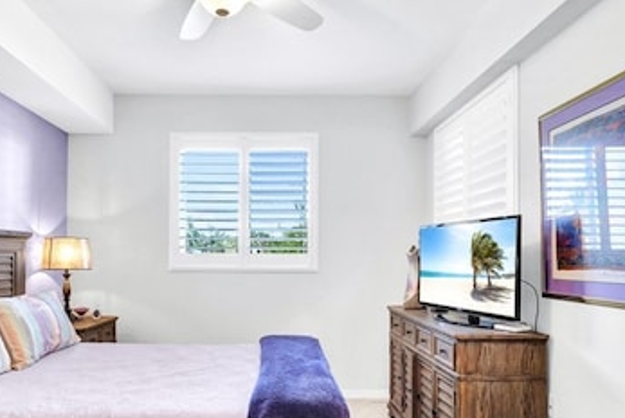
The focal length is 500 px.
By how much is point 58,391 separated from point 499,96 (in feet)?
9.72

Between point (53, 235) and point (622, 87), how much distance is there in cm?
396

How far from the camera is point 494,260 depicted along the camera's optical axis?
8.99 feet

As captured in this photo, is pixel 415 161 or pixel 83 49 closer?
pixel 83 49

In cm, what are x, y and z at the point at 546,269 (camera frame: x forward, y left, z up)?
(263, -118, -32)

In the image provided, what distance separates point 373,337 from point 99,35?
318cm

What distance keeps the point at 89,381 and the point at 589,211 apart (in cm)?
238

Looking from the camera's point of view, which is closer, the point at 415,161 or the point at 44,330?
the point at 44,330

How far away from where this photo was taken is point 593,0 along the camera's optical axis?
2.40m

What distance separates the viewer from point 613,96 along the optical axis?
2.22 metres

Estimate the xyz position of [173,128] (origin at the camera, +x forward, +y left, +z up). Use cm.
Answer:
(450, 125, 69)

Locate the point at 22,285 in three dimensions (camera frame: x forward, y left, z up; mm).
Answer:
(3369, 2061, -546)

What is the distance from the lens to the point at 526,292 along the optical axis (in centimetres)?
282

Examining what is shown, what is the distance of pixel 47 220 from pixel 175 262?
3.59 feet

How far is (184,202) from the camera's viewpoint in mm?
4456

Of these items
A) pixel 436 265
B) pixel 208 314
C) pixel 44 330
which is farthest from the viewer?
pixel 208 314

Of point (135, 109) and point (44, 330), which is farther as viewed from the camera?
point (135, 109)

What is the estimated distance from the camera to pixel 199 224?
4442 mm

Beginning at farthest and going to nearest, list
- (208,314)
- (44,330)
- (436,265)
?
(208,314), (436,265), (44,330)

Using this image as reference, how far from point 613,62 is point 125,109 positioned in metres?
3.66

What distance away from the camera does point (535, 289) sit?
2.75 m

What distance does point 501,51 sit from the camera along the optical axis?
2951 mm

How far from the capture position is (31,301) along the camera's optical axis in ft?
9.23
